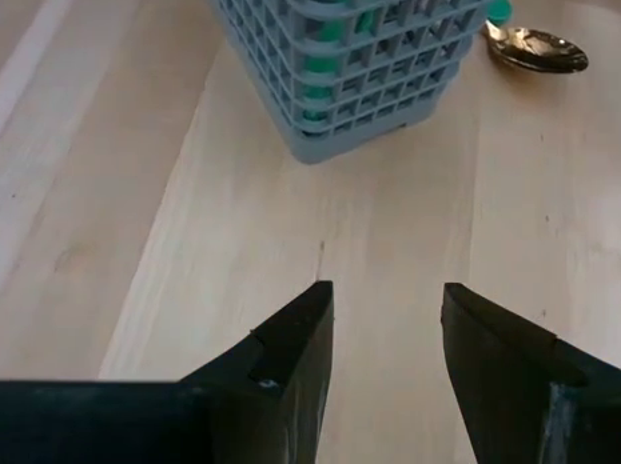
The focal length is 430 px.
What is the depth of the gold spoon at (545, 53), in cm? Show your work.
Actual size ≈ 5.4 cm
Edge pixels: (486, 36), (586, 65)
Apparent size = √((586 − 486)² + (65 − 36)²) = 104 px
Depth = focal length × actual size ÷ apparent size = 430 × 5.4 ÷ 104 = 22.3 cm
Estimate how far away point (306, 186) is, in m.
0.201
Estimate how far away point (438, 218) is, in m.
0.202
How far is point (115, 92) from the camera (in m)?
0.207
